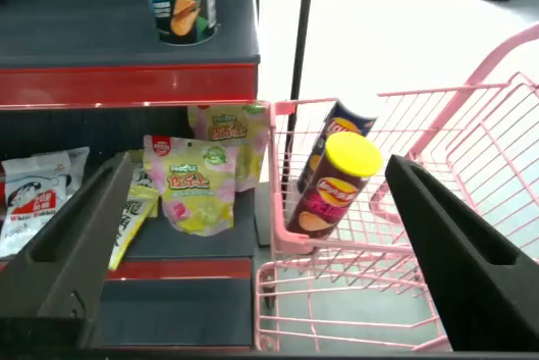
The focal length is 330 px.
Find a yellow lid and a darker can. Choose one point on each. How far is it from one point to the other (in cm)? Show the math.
Yellow lid: pixel (352, 152), depth ≈ 39.4 cm
Darker can: pixel (184, 9), depth ≈ 31.5 cm
Offset across the image ≈ 22.7 cm
Depth offset = 39.4 - 31.5 = 7.9 cm
Straight-line distance = √(offset across the image² + depth offset²) = √(22.7² + 7.9²) = 24.0 cm
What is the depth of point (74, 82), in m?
0.33
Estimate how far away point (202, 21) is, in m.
0.33
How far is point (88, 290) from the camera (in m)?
0.09
